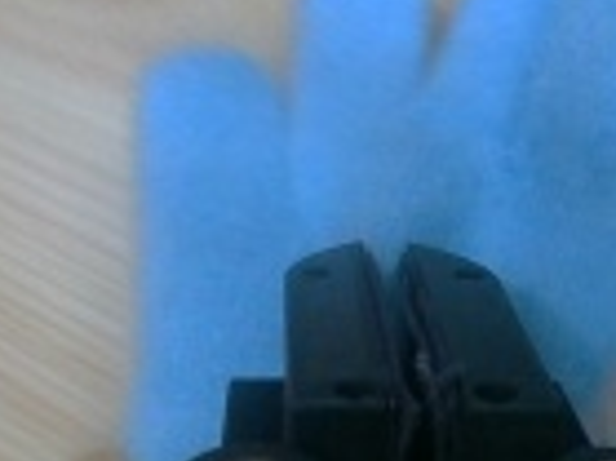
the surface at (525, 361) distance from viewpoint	3 inches
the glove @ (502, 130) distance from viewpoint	6 inches
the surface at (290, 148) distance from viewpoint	6 inches
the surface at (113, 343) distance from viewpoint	6 inches
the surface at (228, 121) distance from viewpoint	7 inches
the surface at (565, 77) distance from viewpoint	6 inches
